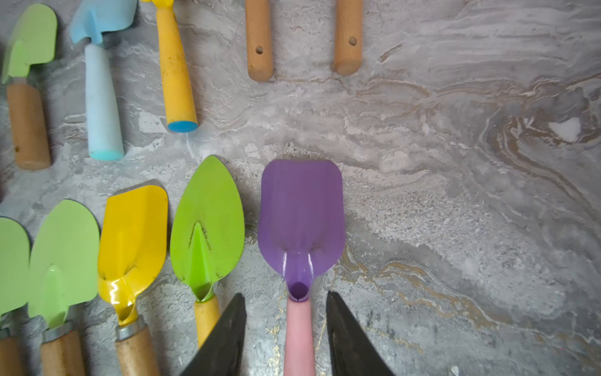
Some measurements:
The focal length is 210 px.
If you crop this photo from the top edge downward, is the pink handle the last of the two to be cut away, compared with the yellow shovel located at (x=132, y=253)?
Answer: yes
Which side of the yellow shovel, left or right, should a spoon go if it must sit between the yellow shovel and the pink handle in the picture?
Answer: right
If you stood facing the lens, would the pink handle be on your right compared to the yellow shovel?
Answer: no
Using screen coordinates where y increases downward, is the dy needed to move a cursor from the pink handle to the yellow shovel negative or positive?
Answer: negative
